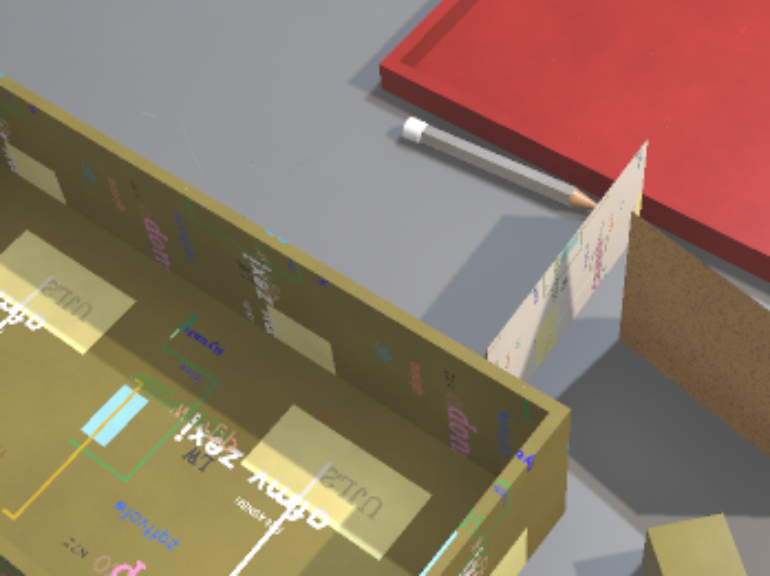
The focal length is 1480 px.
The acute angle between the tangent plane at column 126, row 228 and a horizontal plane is 89°.
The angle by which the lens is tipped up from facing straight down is 35°.
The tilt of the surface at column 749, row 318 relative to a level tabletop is 90°.
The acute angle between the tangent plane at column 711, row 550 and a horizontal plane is 0°.
